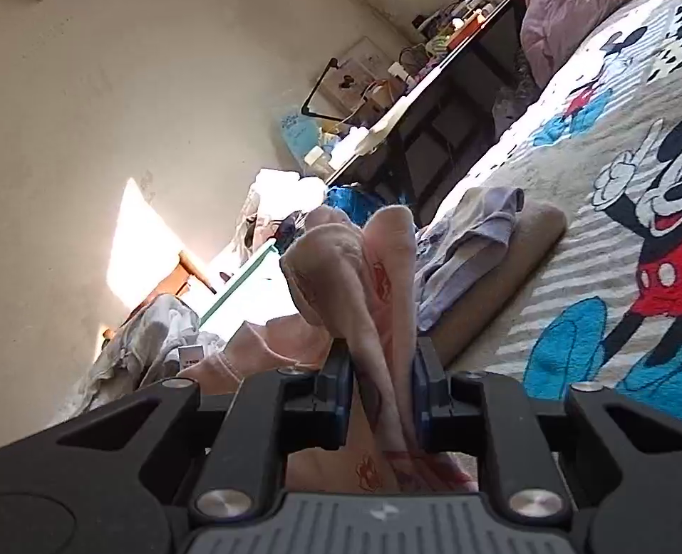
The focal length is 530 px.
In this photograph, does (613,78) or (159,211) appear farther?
(159,211)

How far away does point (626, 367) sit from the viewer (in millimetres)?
295

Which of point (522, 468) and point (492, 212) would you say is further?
point (492, 212)

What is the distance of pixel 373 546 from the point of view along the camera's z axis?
53 millimetres

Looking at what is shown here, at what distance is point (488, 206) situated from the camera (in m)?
0.532

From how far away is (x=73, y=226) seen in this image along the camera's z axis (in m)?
1.645

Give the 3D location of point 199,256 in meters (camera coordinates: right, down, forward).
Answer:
(-0.484, -0.064, 1.778)

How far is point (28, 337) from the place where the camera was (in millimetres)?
1523

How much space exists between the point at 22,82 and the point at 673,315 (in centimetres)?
210.3

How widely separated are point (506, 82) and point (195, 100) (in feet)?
4.150

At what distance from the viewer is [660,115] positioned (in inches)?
19.12

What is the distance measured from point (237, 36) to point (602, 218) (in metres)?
1.898

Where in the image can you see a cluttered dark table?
(442, 80)

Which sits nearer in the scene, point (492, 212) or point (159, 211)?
point (492, 212)

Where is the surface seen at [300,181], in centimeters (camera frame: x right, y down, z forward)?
(-12.7, -29.1, 161.8)

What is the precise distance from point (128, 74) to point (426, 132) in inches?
49.06

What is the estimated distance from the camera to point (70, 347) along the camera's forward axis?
5.149 ft

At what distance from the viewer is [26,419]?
4.824 feet
